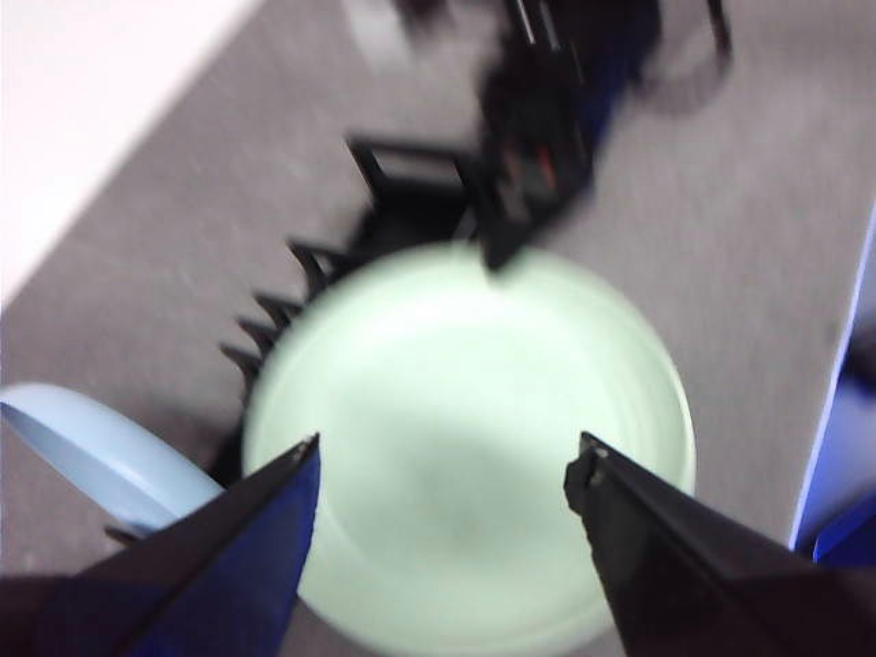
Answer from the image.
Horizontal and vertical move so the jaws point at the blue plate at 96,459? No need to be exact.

16 cm left, 8 cm down

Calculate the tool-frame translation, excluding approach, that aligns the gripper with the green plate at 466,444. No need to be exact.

1 cm right, 10 cm down

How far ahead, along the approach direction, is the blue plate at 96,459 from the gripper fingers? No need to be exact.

approximately 13 cm

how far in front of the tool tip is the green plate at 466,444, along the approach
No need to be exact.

approximately 17 cm

